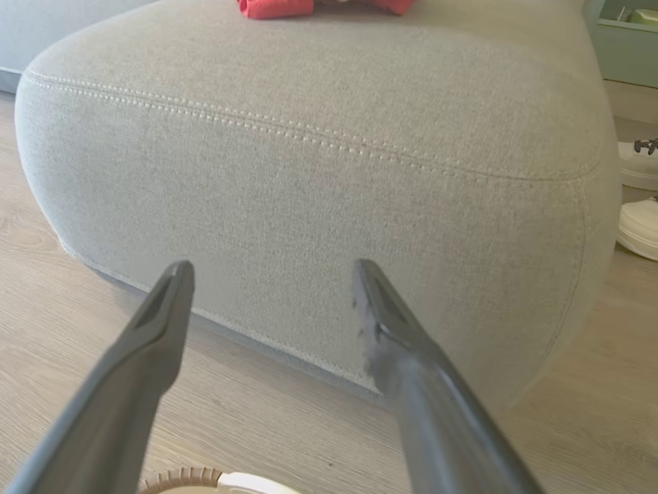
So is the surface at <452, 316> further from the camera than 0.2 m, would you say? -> Yep.
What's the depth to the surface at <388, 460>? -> 0.445 m.
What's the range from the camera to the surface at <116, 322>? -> 0.534 m.
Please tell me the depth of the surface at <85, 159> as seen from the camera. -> 0.341 m.
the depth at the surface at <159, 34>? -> 0.342 m.
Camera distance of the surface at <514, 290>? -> 0.269 m.
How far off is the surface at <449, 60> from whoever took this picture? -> 0.300 m.
